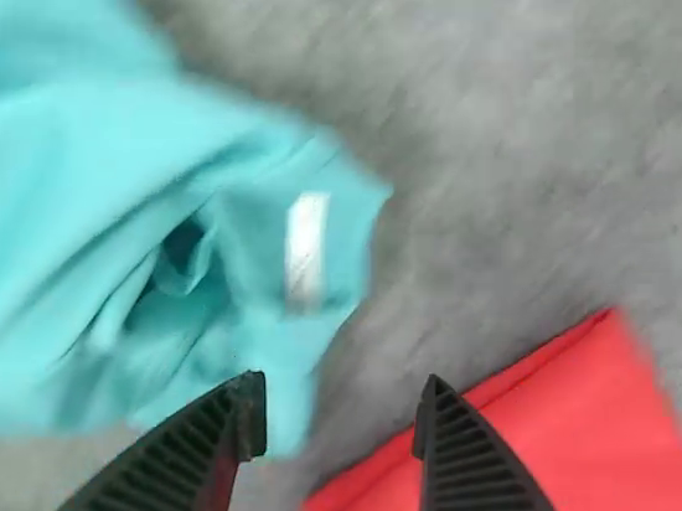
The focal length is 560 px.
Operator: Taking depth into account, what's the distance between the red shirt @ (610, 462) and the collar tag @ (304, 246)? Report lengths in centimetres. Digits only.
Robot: 17
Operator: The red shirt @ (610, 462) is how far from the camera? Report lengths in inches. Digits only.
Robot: 10
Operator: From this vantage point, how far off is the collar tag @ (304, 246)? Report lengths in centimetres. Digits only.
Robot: 21
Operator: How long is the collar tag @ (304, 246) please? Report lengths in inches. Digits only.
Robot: 2
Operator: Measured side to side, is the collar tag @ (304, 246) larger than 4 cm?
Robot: Nope
